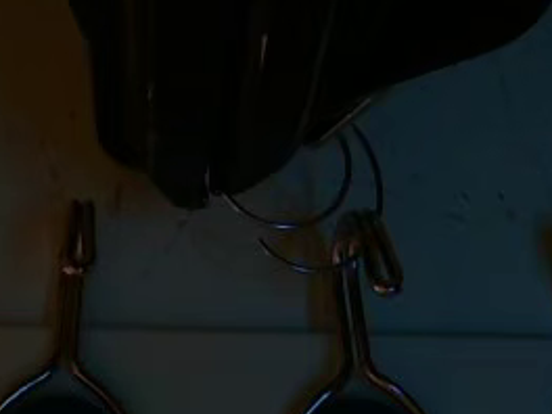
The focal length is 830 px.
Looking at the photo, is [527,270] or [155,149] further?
[527,270]

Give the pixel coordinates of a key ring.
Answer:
(306, 214)

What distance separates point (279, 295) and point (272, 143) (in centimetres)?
4.2

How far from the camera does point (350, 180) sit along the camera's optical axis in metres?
0.135

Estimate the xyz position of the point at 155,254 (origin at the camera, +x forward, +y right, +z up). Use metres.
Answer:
(0.122, -0.018, -0.007)

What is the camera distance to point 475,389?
126 mm

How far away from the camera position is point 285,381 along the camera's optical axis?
0.119 meters

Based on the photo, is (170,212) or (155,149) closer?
(155,149)

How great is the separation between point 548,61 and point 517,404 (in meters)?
0.061

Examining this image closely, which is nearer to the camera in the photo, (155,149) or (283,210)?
(155,149)

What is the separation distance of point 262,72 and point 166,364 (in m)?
0.053

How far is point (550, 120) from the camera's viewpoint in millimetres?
150

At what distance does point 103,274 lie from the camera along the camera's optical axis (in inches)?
4.68

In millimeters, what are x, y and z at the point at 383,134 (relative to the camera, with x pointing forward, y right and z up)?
(140, 17, 11)

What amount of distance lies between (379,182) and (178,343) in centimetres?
4.2

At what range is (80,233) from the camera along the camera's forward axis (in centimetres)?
11.9

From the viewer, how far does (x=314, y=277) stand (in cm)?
12.7

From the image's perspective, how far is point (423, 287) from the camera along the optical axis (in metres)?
0.132
